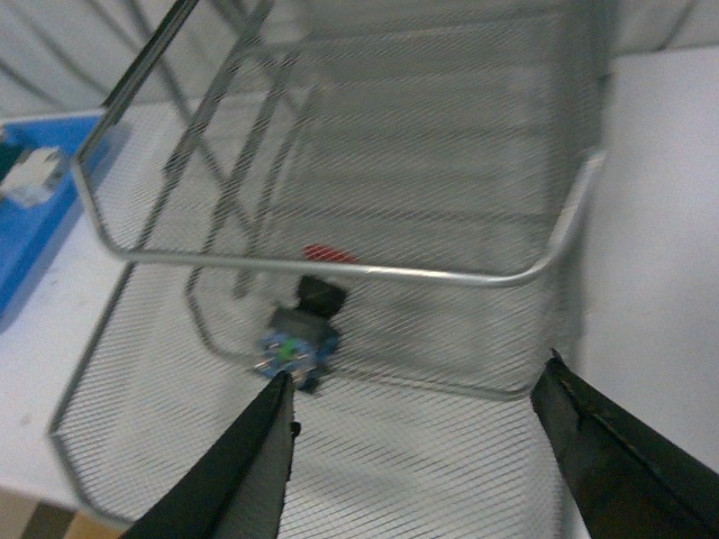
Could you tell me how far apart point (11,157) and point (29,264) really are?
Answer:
188 mm.
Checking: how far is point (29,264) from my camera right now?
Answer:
512 mm.
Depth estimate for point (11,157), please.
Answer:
595 mm.
